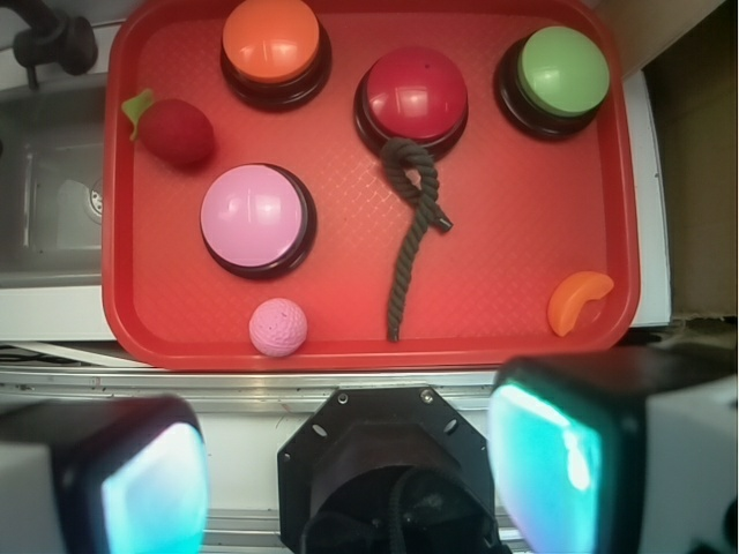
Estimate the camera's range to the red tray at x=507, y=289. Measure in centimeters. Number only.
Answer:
29.4
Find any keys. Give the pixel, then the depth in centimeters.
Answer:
Keys not found.
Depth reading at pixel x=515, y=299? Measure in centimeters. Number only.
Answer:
29.4
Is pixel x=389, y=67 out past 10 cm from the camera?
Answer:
Yes.
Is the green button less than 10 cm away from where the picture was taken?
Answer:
No.
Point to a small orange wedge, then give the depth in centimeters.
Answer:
x=576, y=300, 28.1 cm
